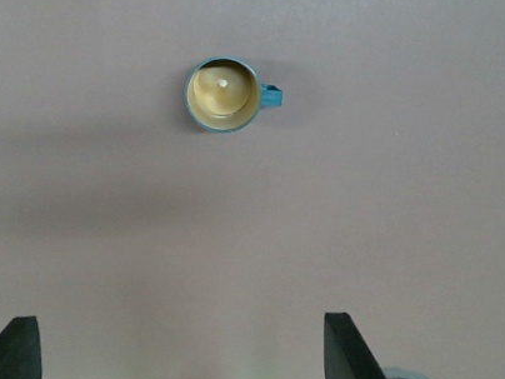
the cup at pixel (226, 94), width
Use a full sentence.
The cup at pixel (226, 94) is roughly 9.1 cm across.

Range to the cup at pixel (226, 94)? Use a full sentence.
From where the picture was taken, the cup at pixel (226, 94) is about 59.1 cm away.

